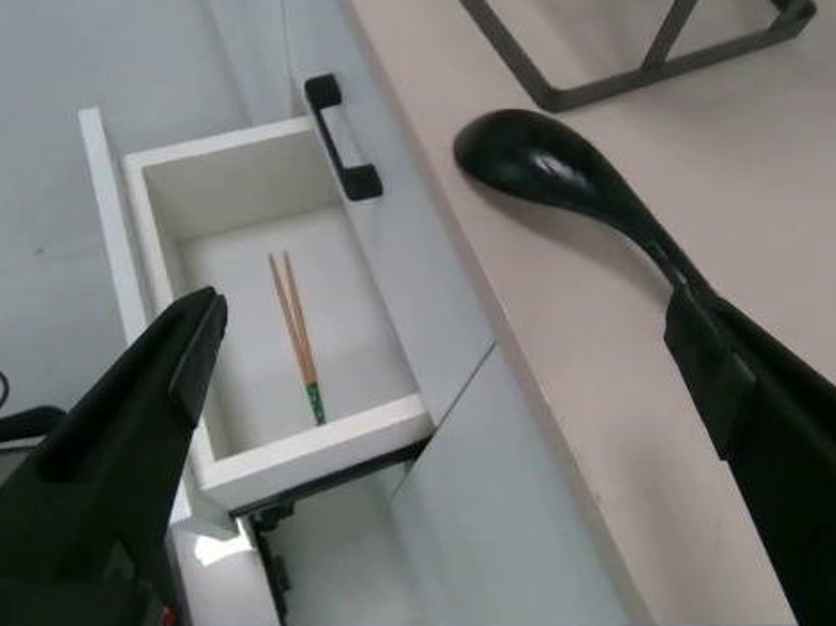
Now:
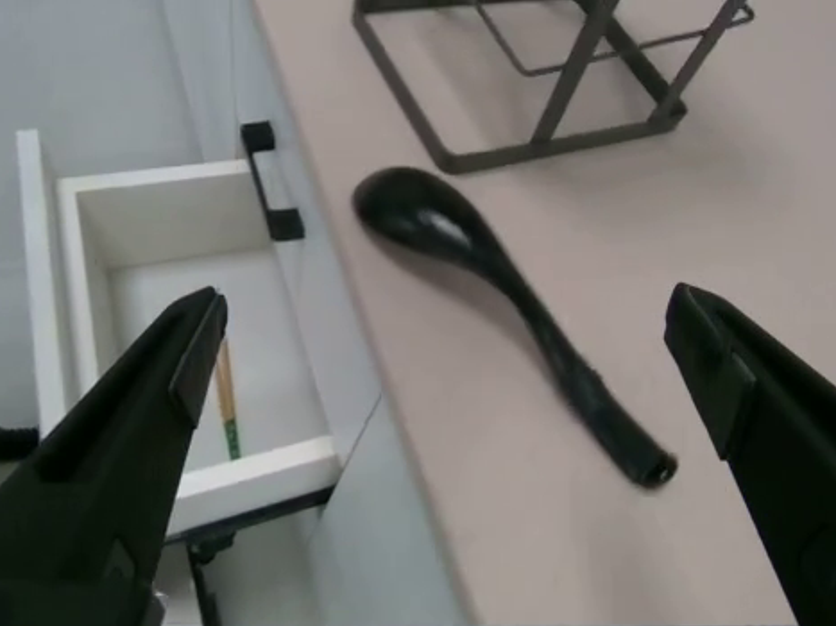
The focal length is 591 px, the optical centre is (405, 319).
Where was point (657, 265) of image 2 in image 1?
[794, 193]
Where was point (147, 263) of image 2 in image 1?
[216, 232]
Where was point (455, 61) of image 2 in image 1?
out of view
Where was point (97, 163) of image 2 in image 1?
[150, 137]
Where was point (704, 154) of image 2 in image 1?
[835, 62]
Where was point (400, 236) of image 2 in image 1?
[506, 185]
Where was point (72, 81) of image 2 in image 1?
[116, 56]
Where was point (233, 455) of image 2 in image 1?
[318, 417]
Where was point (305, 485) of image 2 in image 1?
[389, 445]
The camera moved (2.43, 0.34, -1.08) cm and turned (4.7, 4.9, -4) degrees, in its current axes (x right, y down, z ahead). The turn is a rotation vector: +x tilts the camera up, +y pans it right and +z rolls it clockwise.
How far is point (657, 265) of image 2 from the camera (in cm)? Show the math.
Same point in image 1: (794, 193)
Lens distortion: small
Corrected for the turn = (794, 193) rotated by (-4.7, -4.9, 4) degrees = (727, 272)
Shift in x = 727 − 657 = 70 px
Pixels from centre = 727 − 405 = 322 px
Depth = (focal length × move right − pixels from centre × move ahead) ÷ shift = (591 × 2.43 − 322 × (-1.08)) ÷ 70 = (1436.13 − (-347.76)) ÷ 70 = 1783.89 ÷ 70 = 25.5 cm
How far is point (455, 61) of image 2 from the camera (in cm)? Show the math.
Same point in image 1: out of view, so can't triangulate
Depth ≈ 27.5 cm
